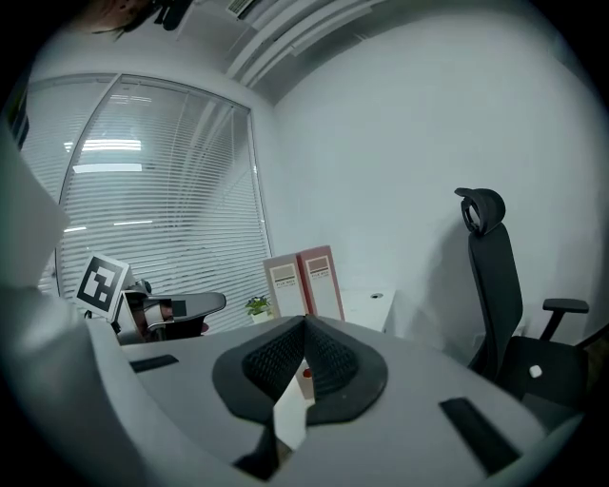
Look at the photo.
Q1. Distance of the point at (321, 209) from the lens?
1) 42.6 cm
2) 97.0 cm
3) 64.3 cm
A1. 2

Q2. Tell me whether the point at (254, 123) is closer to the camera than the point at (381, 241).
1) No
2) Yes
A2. 1

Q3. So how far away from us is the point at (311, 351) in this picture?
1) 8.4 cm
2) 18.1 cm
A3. 1

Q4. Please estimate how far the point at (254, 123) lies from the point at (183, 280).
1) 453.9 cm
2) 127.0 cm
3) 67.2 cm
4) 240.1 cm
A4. 2

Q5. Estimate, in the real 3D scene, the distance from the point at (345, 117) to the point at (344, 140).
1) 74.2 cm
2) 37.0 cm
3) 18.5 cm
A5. 3

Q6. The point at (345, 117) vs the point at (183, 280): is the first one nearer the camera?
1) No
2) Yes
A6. 1

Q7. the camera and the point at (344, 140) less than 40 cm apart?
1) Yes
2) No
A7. 2

